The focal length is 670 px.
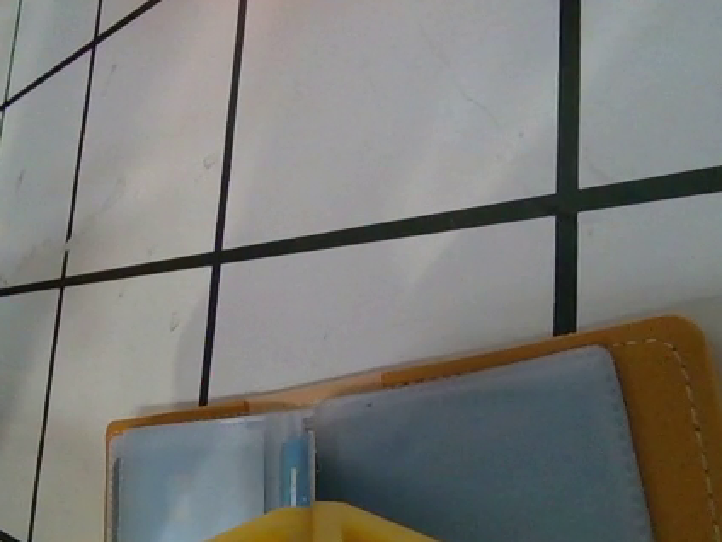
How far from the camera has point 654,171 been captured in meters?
0.111

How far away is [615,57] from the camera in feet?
0.390

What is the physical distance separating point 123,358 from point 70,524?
2.39 inches

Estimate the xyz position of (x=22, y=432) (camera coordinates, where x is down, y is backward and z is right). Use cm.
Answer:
(6.3, -25.1, -13.3)

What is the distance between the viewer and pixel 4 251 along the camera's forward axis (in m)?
0.297

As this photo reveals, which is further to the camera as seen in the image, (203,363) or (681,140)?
(203,363)

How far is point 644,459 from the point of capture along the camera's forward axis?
0.328 feet

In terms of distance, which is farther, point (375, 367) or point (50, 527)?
point (50, 527)

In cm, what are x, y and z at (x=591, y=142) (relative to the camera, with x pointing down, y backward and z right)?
(-2.2, -11.9, 3.9)

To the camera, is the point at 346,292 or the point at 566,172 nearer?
the point at 566,172

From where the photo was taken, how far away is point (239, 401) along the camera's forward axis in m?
0.165

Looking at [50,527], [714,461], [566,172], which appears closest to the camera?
[714,461]

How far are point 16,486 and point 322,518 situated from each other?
21.4cm

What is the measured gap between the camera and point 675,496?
0.316 ft

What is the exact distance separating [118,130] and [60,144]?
52 millimetres

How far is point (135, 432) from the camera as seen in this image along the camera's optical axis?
17.2 cm

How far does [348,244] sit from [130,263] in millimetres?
98

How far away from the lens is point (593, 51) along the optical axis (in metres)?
0.122

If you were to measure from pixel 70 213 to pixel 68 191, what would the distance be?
0.035 feet

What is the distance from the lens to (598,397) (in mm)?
104

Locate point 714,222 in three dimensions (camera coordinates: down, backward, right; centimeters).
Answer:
(-0.7, -10.4, 5.1)

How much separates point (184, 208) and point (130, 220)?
0.108 feet

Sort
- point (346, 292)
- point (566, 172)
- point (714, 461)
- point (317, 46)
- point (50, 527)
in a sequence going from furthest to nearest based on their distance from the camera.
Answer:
point (50, 527)
point (317, 46)
point (346, 292)
point (566, 172)
point (714, 461)
